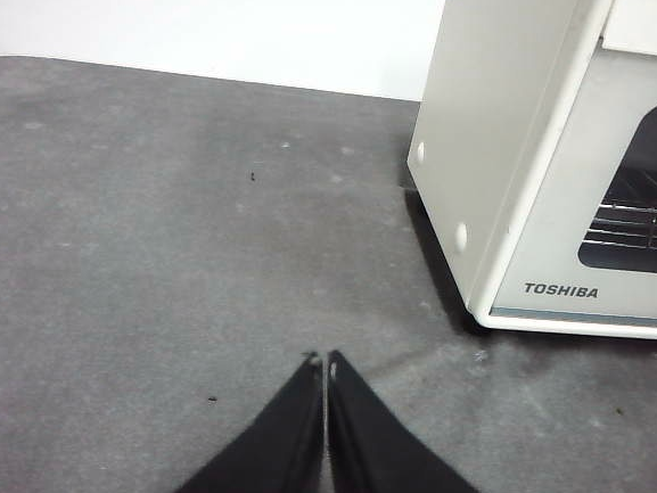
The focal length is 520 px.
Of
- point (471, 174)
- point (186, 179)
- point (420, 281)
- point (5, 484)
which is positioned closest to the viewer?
point (5, 484)

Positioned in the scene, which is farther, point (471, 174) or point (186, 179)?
point (186, 179)

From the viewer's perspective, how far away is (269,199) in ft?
1.389

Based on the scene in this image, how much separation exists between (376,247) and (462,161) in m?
0.099

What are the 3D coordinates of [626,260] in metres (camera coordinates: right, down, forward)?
(0.153, 0.007, 0.268)

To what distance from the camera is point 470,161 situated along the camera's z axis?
0.302m

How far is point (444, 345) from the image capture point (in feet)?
1.004

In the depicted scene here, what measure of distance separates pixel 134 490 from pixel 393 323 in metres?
0.166

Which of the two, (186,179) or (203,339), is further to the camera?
(186,179)

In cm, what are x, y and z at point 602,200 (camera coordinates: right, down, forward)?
(12.9, -2.1, 24.5)

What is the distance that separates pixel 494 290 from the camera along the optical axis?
0.895 feet

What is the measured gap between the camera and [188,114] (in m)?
0.555

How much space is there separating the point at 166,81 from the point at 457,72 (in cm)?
42.3

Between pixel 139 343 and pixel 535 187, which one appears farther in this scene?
pixel 139 343

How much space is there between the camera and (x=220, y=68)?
0.663 meters

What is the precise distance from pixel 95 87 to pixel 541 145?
1.726 feet

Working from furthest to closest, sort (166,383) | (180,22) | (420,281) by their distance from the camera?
1. (180,22)
2. (420,281)
3. (166,383)

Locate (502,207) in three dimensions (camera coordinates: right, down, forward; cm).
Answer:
(8.6, -1.9, 25.6)

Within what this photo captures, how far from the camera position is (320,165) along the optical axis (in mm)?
493

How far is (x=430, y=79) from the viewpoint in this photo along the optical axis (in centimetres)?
39.3

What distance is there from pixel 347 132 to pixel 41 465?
44.5 centimetres

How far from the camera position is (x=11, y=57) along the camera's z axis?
635mm

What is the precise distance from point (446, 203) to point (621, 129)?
0.125m
